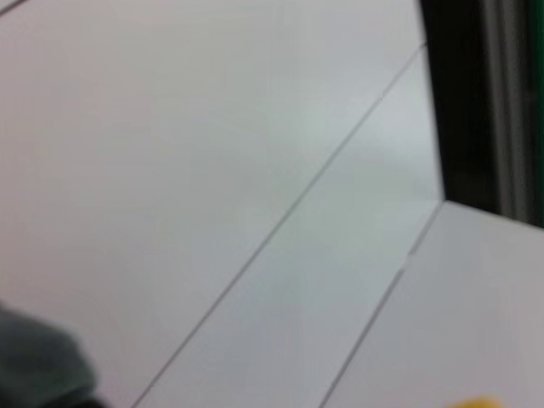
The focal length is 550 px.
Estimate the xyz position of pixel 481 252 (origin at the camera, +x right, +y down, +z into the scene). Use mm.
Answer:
(400, 93, 1069)

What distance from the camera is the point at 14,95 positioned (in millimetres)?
403

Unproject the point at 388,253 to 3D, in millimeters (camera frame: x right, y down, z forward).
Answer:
(211, 90, 1006)

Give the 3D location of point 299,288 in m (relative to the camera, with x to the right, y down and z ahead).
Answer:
(0.038, 0.120, 0.784)

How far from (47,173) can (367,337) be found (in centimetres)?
70.9

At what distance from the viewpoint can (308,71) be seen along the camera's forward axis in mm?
681

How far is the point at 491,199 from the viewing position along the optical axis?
2.332 meters

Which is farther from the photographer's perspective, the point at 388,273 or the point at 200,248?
the point at 388,273

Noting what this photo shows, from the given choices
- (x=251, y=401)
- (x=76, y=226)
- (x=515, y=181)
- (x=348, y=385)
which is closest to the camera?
(x=76, y=226)

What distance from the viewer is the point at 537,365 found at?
0.911 metres

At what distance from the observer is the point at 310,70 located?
684 mm

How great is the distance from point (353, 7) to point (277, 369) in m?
0.506

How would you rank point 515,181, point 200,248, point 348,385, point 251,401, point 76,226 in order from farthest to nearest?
point 515,181
point 348,385
point 251,401
point 200,248
point 76,226

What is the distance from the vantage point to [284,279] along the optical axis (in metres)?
0.749

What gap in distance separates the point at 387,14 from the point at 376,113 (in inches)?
5.59

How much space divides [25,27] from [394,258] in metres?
0.784

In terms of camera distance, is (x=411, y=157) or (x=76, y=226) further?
(x=411, y=157)

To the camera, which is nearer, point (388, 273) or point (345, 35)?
point (345, 35)

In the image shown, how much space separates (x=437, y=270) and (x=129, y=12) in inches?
31.06

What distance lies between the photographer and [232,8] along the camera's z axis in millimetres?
554

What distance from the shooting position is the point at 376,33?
79.2 centimetres

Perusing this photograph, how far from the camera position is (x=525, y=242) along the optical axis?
107.1cm

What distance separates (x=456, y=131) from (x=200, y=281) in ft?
6.305
